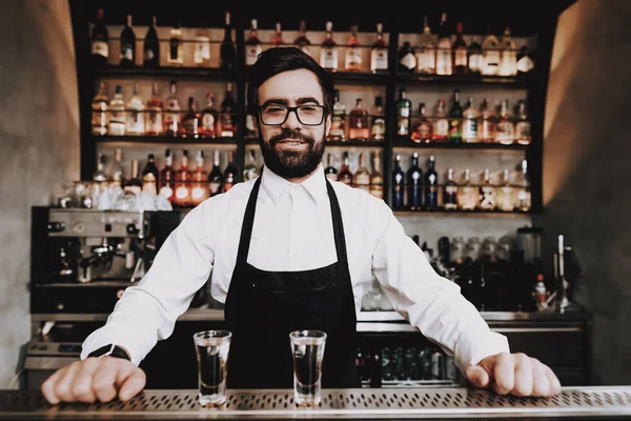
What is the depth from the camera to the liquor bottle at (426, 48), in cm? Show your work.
Opposite edges: (425, 15), (425, 73)
Actual size parallel to the image plane ≈ 38.7 cm
Apparent size = 73 - 15 = 58 px
Focal length ≈ 450 px
Distance = focal length * actual size / apparent size = 450 * 38.7 / 58 = 300.3 cm
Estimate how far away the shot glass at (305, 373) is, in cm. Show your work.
Opposite edges: (308, 329), (308, 407)
Actual size parallel to the image plane ≈ 12.9 cm
Apparent size = 407 - 329 = 78 px
Distance = focal length * actual size / apparent size = 450 * 12.9 / 78 = 74.4 cm
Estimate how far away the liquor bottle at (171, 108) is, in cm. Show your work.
Opposite edges: (174, 80), (171, 136)
Actual size parallel to the image plane ≈ 36.5 cm
Apparent size = sqrt((174 - 171)^2 + (136 - 80)^2) = 56 px
Distance = focal length * actual size / apparent size = 450 * 36.5 / 56 = 293.3 cm
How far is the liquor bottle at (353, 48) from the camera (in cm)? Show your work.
Opposite edges: (354, 25), (353, 71)
Actual size parallel to the image plane ≈ 30.8 cm
Apparent size = sqrt((354 - 353)^2 + (71 - 25)^2) = 46 px
Distance = focal length * actual size / apparent size = 450 * 30.8 / 46 = 301.3 cm
